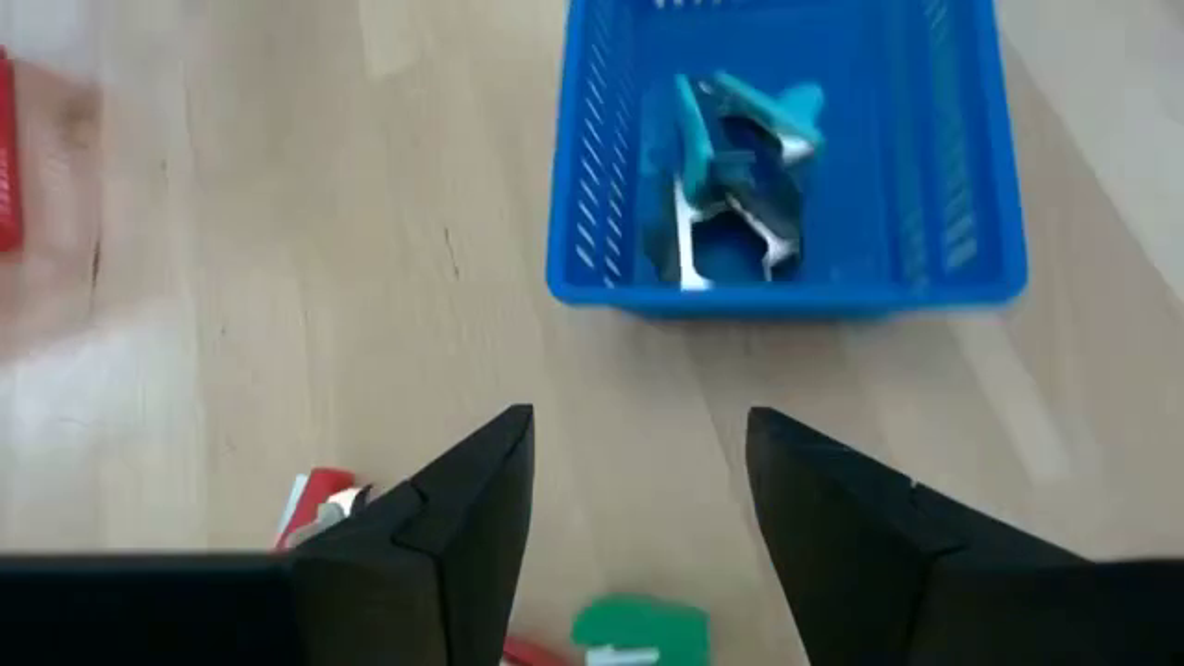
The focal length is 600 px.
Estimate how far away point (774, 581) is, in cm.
17.8
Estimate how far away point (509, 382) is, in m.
0.21
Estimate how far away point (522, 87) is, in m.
0.25
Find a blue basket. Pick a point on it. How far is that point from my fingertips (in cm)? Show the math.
Where the fingertips would meet: at (648, 435), depth ≈ 10.9 cm
Blue basket: at (914, 221), depth ≈ 18.5 cm
Forward = object depth − fingertip depth = 18.5 − 10.9 = 7.6 cm
Right of the fingertips ≈ 9.0 cm
Down from the fingertips ≈ -5.3 cm
Straight-line distance = √(forward² + right² + down²) = √(7.6² + 9.0² + (-5.3)²) = 12.9 cm
